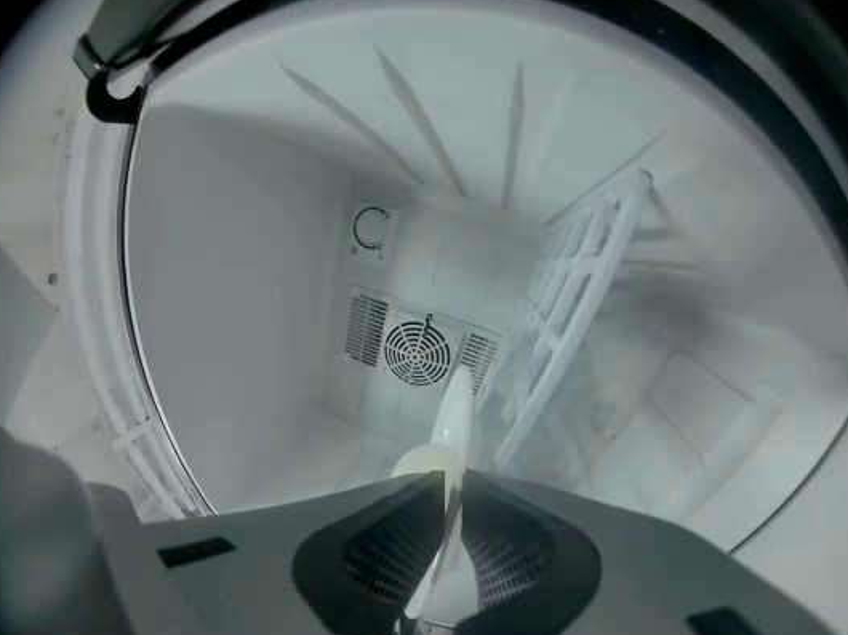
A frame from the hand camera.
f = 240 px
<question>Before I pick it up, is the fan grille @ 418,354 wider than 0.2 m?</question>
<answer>No</answer>
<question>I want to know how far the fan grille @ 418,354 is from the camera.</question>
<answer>The depth is 274 mm.</answer>
